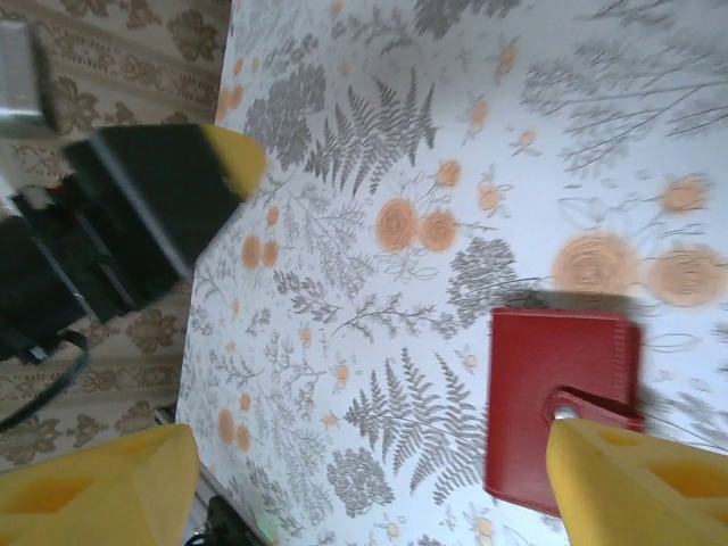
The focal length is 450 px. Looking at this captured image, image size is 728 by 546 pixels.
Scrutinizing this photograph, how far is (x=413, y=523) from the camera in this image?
30.7cm

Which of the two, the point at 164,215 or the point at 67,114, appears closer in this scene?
the point at 164,215

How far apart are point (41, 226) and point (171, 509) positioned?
13.7 cm

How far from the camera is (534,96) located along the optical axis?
0.26m

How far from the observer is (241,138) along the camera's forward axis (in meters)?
0.19

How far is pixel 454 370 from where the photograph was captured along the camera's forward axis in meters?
0.29

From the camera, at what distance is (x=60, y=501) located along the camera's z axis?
0.07m

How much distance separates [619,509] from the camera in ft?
0.23

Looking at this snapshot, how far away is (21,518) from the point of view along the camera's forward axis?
2.36 inches

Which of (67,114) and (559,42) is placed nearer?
(559,42)

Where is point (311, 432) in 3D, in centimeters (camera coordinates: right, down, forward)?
(-5.0, 14.3, 39.6)

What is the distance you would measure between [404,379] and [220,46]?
22.60 inches

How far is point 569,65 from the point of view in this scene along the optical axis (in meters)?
0.25

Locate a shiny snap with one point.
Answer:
(567, 412)

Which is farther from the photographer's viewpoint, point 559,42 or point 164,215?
point 559,42

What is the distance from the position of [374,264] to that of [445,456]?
148mm

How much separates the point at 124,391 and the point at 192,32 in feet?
1.70

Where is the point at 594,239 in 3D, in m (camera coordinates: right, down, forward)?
(0.120, -0.018, 0.234)
